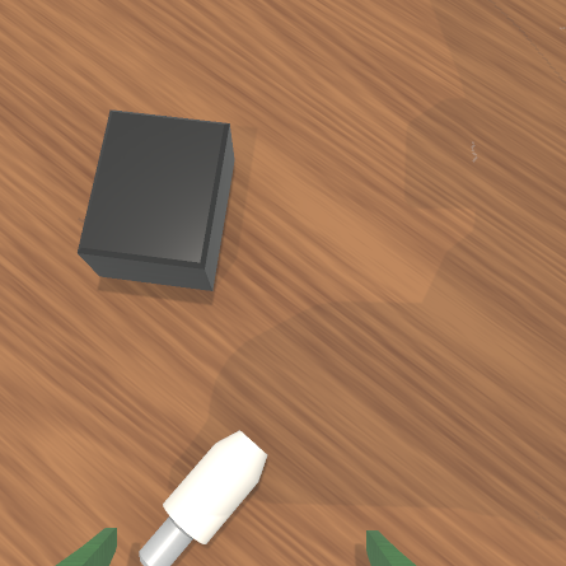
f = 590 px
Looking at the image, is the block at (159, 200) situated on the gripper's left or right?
Hmm, left.
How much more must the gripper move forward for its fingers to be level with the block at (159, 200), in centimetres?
Something like 3cm.
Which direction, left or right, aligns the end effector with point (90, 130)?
I'd say left.
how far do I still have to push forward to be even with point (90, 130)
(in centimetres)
Point (90, 130) is 6cm ahead.
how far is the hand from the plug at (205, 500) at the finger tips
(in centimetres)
2cm in a straight line.
